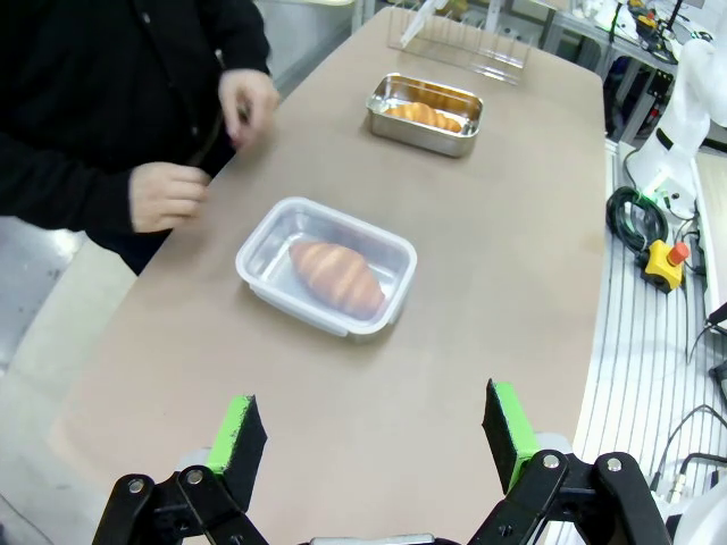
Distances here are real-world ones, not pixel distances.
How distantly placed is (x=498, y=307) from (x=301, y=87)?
0.543m

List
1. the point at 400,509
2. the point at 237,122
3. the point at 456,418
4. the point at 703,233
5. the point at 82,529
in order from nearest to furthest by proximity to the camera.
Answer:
the point at 400,509
the point at 456,418
the point at 237,122
the point at 703,233
the point at 82,529

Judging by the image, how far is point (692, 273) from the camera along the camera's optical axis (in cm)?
71.9

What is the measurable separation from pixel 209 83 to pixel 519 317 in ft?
1.880

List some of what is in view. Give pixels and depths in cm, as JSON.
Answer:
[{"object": "lidded container", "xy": [327, 262], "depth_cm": 48.0}]

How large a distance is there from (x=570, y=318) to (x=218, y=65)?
2.152 ft

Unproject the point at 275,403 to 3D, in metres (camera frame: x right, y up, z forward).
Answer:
(-0.098, -0.139, 0.438)

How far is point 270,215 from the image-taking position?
495 mm

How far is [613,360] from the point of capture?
24.53 inches

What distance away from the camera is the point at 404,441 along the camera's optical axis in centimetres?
42.3

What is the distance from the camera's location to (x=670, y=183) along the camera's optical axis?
0.745 meters

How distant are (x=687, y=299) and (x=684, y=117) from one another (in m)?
0.387

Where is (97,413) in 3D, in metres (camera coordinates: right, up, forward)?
(-0.326, -0.165, 0.412)

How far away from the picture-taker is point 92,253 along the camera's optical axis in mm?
1582

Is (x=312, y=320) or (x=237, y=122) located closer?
(x=312, y=320)

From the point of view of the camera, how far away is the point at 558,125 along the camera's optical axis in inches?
28.19

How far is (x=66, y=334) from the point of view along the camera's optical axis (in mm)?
1390

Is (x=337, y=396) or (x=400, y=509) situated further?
(x=337, y=396)
